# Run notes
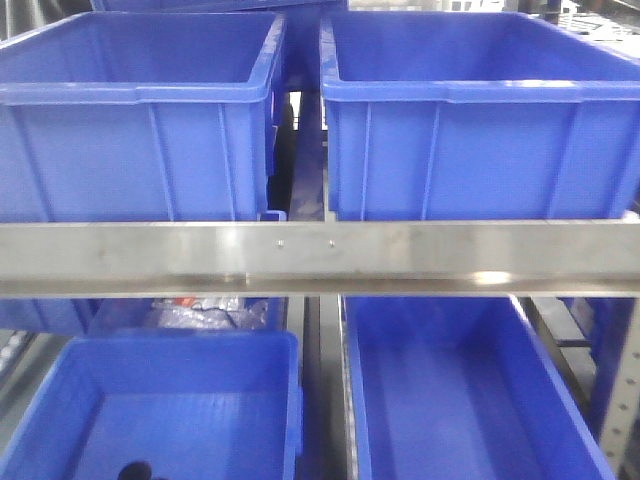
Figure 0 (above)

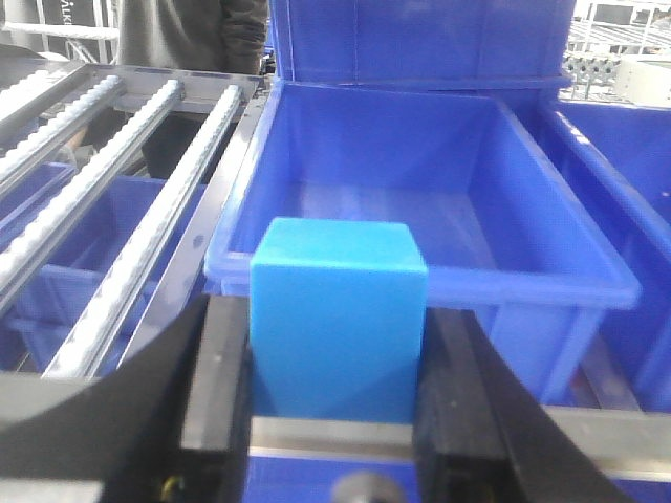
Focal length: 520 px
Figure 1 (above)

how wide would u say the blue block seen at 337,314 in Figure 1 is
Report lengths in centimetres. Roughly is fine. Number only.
3
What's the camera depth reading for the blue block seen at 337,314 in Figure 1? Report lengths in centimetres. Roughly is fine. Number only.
10
